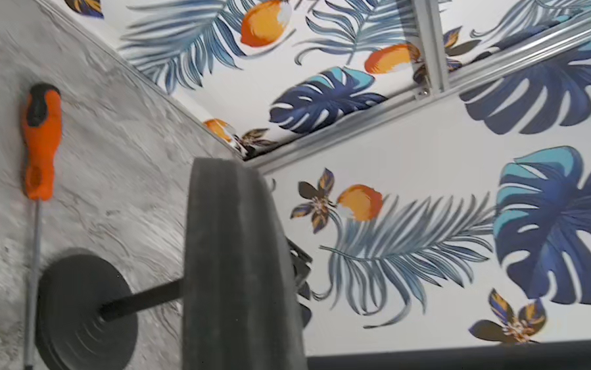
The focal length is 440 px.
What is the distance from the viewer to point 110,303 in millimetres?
381

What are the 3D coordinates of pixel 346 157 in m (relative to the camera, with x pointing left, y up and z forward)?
(-0.097, 0.050, 0.915)

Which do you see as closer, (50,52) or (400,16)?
(50,52)

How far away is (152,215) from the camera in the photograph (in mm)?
546

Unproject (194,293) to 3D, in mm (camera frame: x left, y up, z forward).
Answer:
(18, -18, 77)

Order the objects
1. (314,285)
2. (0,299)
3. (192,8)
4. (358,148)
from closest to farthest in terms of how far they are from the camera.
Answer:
(0,299), (192,8), (314,285), (358,148)

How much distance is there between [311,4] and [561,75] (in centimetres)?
47.2

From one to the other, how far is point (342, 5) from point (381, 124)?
30.1 centimetres

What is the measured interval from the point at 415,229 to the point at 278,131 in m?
0.316

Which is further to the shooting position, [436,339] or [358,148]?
[358,148]

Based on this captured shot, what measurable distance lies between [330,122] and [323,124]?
0.016 metres

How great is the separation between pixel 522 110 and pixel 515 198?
0.492ft

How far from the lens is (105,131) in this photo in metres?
0.510

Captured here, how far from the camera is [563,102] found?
2.605ft

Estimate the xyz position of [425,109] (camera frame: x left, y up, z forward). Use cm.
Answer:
(-24.3, 13.1, 88.2)

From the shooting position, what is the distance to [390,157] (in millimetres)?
878

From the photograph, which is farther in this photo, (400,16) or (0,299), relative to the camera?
(400,16)

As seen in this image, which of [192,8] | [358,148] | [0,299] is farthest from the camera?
[358,148]

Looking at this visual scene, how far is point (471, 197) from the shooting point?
0.797m

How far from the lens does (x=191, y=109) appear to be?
0.748 meters

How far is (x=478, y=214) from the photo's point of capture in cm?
78.3

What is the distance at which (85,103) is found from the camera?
495 mm

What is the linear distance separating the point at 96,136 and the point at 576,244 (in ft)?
2.331
